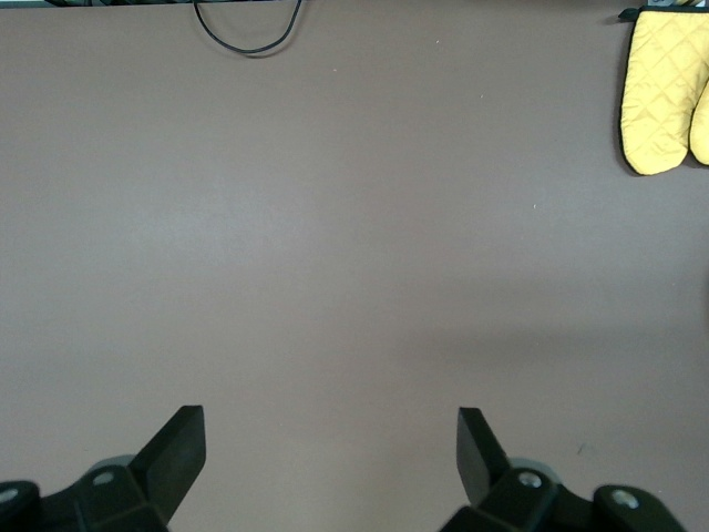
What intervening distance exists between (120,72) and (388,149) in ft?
1.355

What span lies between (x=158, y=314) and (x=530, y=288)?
560 mm

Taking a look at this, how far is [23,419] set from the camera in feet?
2.154

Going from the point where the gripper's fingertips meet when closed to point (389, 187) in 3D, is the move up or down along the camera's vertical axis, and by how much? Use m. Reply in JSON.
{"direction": "up", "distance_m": 0.185}

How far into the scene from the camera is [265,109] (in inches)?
24.85

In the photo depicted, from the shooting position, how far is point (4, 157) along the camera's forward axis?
2.089ft

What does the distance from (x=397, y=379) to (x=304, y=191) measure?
0.315 metres

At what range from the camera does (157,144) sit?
2.082 feet

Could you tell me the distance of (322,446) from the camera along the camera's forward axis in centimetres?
65.5

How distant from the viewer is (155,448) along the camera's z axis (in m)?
0.120

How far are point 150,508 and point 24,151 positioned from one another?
74.9cm

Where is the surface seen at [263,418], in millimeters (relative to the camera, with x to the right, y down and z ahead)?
(-145, 225, 654)

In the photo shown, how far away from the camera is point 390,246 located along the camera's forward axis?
25.13 inches

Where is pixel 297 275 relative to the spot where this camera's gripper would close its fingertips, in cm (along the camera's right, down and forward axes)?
(-8.0, -5.5, 47.7)

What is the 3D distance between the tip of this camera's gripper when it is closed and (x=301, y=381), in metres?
0.503

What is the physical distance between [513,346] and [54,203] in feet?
2.372

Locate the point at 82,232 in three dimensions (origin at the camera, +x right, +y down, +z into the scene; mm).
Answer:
(-415, -58, 641)

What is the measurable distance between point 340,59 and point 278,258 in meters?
0.307

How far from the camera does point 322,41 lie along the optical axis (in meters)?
0.626

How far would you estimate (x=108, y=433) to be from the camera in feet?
2.156

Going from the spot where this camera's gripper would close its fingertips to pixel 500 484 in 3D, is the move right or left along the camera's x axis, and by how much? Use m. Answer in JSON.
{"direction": "right", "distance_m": 0.045}

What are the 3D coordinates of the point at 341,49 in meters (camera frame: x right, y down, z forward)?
(-0.024, -0.325, 0.627)
